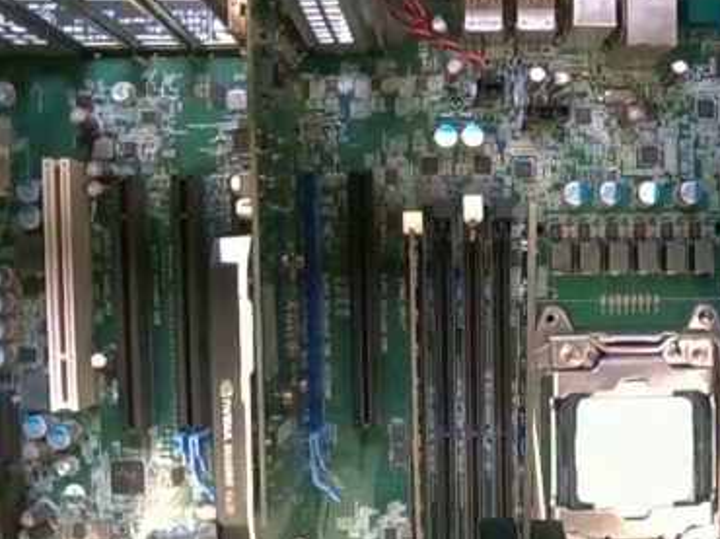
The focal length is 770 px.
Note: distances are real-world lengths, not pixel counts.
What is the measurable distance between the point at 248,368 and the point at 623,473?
14.1cm

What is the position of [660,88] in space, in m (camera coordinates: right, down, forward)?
(0.108, -0.066, 0.268)

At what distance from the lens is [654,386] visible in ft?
0.857

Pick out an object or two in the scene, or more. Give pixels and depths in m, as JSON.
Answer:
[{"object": "CPU socket", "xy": [629, 456], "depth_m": 0.261}]

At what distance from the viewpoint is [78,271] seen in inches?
10.89

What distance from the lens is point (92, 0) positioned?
0.236m

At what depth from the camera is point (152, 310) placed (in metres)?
0.284

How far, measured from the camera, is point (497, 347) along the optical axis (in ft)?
0.885

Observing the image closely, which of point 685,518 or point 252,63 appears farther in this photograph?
point 685,518

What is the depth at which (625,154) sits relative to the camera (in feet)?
0.882

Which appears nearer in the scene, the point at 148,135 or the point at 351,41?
the point at 351,41

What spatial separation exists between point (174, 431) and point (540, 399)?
0.433 ft

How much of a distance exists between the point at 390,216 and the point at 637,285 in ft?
0.304

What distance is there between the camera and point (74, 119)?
275 mm

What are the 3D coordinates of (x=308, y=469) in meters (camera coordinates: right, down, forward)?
(-0.018, 0.070, 0.268)

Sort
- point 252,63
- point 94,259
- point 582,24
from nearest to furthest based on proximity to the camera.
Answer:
point 252,63
point 582,24
point 94,259

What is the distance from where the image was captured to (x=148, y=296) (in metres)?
0.284

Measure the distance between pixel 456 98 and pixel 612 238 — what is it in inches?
2.96
